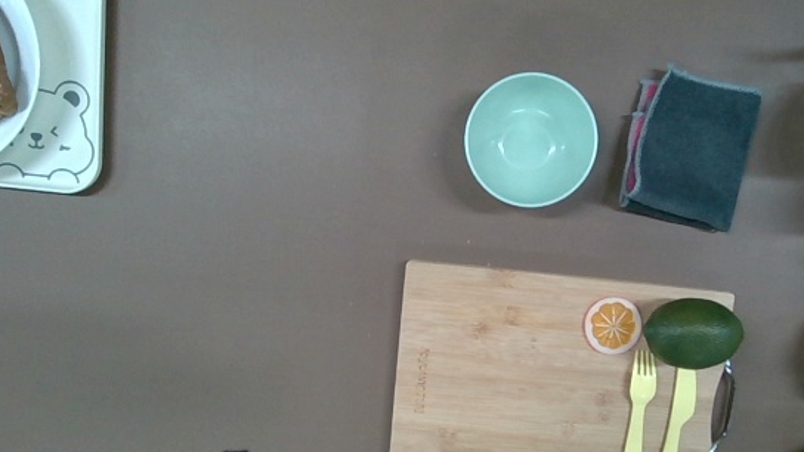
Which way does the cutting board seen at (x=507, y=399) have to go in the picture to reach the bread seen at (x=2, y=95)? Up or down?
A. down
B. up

B. up

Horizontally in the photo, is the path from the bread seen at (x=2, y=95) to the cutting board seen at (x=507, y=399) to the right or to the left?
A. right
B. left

A. right

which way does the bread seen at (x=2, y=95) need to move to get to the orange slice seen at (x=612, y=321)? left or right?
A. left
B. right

B. right

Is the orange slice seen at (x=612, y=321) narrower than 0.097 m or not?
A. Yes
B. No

A. Yes

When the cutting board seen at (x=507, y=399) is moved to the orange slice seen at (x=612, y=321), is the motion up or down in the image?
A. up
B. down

A. up

